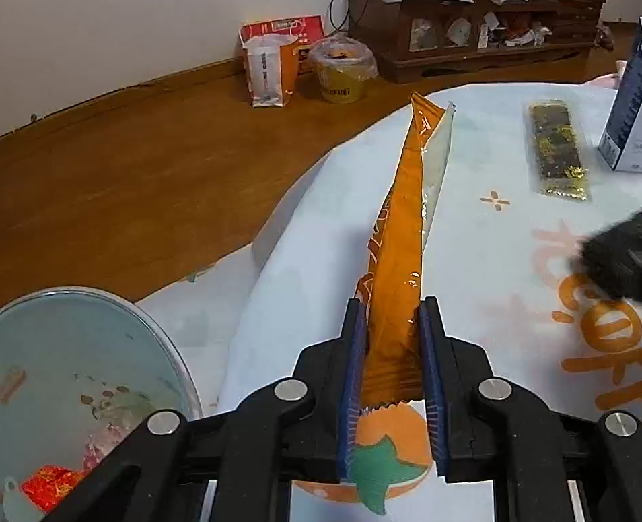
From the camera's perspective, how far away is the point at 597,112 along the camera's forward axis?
32.5 cm

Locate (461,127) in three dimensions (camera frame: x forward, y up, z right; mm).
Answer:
(312, 108, 113)

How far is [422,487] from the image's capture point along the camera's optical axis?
5.77 inches

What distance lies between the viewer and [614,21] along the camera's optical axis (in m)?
2.37

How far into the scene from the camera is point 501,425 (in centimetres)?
6.8

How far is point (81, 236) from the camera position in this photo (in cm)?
116.6

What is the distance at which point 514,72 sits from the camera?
1.74 meters

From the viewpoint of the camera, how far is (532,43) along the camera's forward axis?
1.75 m

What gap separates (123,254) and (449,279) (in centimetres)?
110.5

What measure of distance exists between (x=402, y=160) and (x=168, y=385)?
23.3 centimetres

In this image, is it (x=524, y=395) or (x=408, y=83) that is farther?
(x=408, y=83)

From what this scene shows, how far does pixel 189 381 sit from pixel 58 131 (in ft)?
6.37

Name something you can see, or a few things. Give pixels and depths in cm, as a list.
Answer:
- table [524,238]: 23.6 cm

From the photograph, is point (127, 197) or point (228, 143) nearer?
point (127, 197)

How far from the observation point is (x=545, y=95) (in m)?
0.34

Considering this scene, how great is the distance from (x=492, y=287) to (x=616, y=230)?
0.08 metres

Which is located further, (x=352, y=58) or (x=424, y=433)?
(x=352, y=58)

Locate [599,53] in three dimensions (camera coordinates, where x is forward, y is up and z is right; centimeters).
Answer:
(202.3, 134.4, 181.0)
